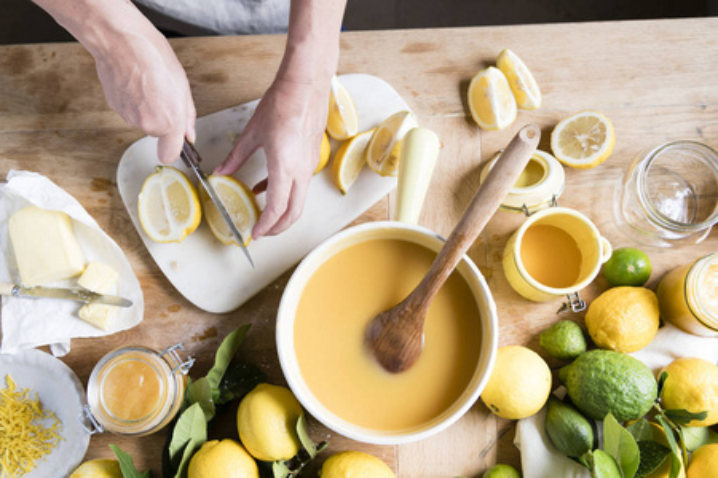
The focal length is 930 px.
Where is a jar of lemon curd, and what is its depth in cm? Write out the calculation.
Position in the image: (136, 391)
Opposite edges: (82, 421), (193, 359)
Size in the image = √((193 − 82)² + (421 − 359)²) = 127 px
Physical size ≈ 12.7 cm
Distance from the camera = focal length × physical size / size in the image = 930 × 12.7 / 127 = 93.0 cm
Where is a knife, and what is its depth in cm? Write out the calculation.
Position in the image: (211, 191)
Opposite edges: (184, 144), (252, 268)
Size in the image = √((252 − 184)² + (268 − 144)²) = 141 px
Physical size ≈ 14.7 cm
Distance from the camera = focal length × physical size / size in the image = 930 × 14.7 / 141 = 97.0 cm
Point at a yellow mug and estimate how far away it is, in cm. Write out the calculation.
Position in the image: (554, 255)
Opposite edges: (506, 278), (600, 235)
Size in the image = √((600 − 506)² + (278 − 235)²) = 103 px
Physical size ≈ 10.7 cm
Distance from the camera = focal length × physical size / size in the image = 930 × 10.7 / 103 = 96.6 cm
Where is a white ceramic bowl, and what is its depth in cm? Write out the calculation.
Position in the image: (291, 319)
Opposite edges: (287, 284), (485, 384)
Size in the image = √((485 − 287)² + (384 − 284)²) = 222 px
Physical size ≈ 21.3 cm
Distance from the camera = focal length × physical size / size in the image = 930 × 21.3 / 222 = 89.2 cm
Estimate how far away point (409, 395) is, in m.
0.902
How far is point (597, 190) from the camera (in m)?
1.001
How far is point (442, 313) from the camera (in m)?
0.916
